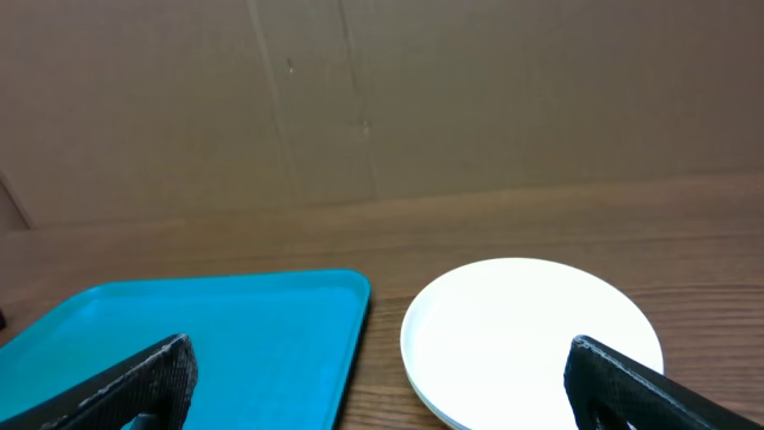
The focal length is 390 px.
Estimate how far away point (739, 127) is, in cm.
49.8
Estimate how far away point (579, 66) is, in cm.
50.6
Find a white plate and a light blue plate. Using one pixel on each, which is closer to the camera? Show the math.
White plate: at (494, 320), depth ≈ 34.6 cm
Light blue plate: at (271, 324), depth ≈ 40.6 cm
Depths: 34.6 < 40.6
Answer: white plate
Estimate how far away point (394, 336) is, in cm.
36.3
